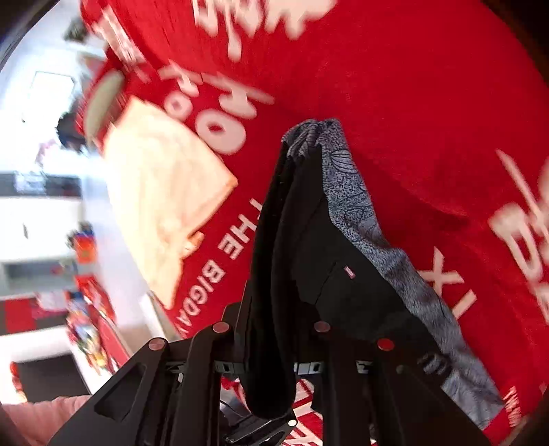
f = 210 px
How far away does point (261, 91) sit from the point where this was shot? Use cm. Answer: It's roughly 28.1 cm from the lens.
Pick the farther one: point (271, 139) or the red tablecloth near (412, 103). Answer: Point (271, 139) is deeper.
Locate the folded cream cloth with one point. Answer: (165, 206)
